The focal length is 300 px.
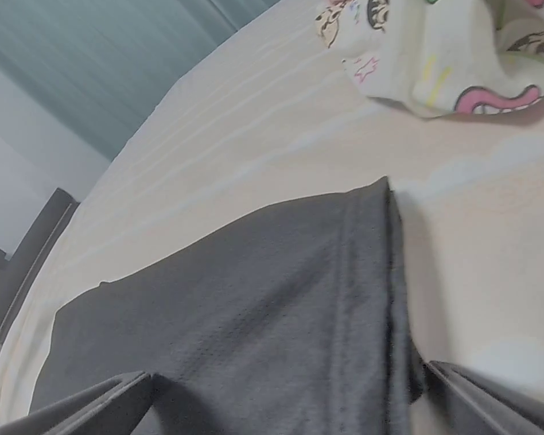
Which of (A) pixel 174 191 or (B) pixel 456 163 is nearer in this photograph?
(B) pixel 456 163

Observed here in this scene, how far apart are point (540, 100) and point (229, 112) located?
32.8cm

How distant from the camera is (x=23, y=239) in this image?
171.2cm

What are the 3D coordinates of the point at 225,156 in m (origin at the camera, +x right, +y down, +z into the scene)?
(-0.045, -0.058, 0.280)

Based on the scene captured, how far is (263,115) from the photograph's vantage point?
0.281m

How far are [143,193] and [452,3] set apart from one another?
16.15 inches

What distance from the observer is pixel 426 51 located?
0.111m

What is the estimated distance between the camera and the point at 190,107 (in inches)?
22.63

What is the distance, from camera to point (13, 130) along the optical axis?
1750mm

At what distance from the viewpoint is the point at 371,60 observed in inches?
6.65

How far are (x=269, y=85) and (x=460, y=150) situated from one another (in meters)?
0.265

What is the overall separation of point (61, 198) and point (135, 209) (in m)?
2.164

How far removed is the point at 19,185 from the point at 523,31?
281.1 centimetres

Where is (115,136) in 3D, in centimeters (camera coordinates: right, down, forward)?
(-123.0, -63.6, 214.0)

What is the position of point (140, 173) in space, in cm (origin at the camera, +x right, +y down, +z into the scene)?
(-23.6, -8.0, 50.6)

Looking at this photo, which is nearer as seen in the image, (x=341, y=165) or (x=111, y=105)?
(x=341, y=165)

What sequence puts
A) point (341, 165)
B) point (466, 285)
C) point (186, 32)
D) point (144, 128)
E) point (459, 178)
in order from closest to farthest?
point (466, 285), point (459, 178), point (341, 165), point (144, 128), point (186, 32)

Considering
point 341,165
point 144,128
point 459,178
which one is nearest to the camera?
point 459,178

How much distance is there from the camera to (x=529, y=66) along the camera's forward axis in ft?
0.286

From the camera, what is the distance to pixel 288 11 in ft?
2.138

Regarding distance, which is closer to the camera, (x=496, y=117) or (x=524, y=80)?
(x=524, y=80)

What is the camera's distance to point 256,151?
239mm

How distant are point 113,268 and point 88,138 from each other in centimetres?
241.0
